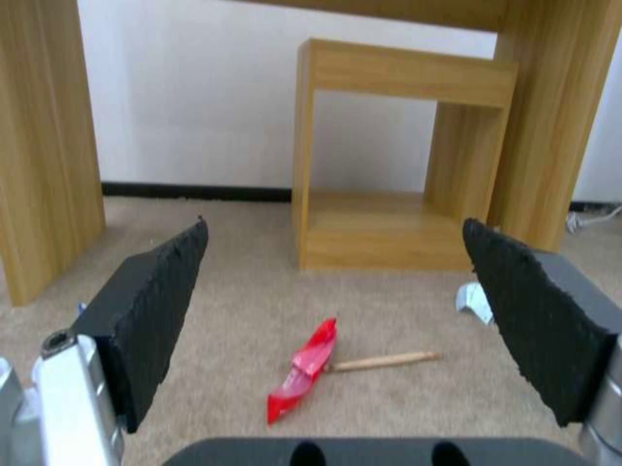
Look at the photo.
1. Report the depth value at the spot at pixel column 30, row 169.
~0.712 m
2. What's the distance from my viewpoint to the spot at pixel column 385, row 182?
~1.406 m
3. Which is further into the scene, the spot at pixel column 313, row 42 or the spot at pixel column 105, row 249?
the spot at pixel column 105, row 249
4. Work out which of the spot at pixel column 21, row 57 and the spot at pixel column 551, row 393 is closer to the camera.
the spot at pixel column 551, row 393
5. Looking at this photo, what's the depth of the spot at pixel column 534, row 323?
~0.092 m
6. How much distance lies between the spot at pixel column 534, row 323 and the spot at pixel column 30, row 169, point to point?
~0.958 m
7. Let me check the distance from the spot at pixel column 385, row 182 to the spot at pixel column 21, row 57.
~1.221 m
8. If you measured straight from the spot at pixel column 313, row 42 to the spot at pixel column 551, row 393 with a ruler, what would you get?
~0.805 m
